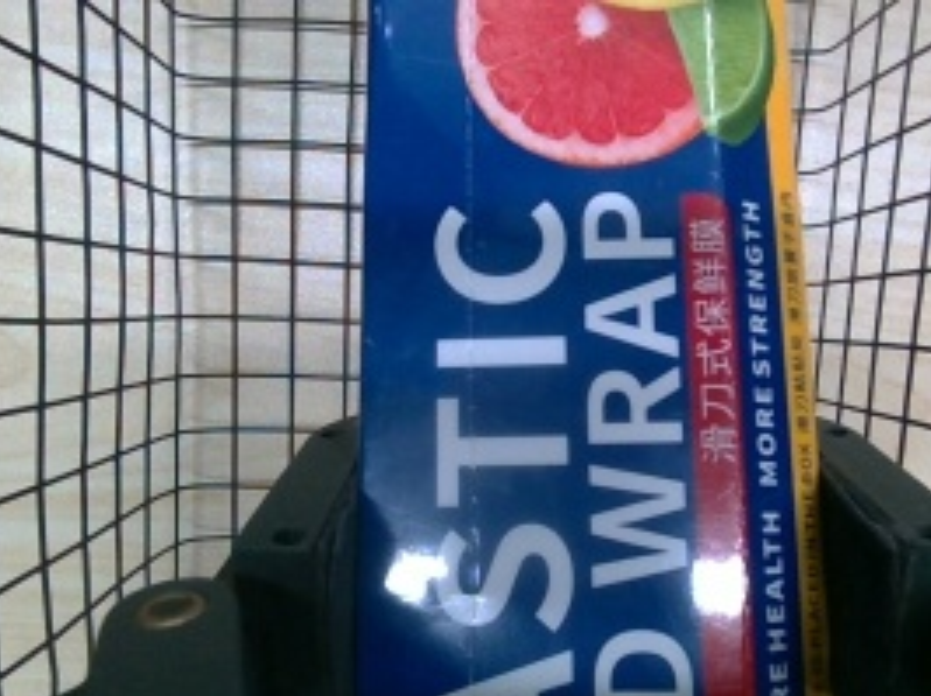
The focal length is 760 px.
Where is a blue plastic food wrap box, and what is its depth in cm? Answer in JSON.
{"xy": [575, 435], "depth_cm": 7.1}
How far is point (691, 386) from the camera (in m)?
0.071
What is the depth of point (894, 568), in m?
0.067
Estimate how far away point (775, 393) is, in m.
0.072
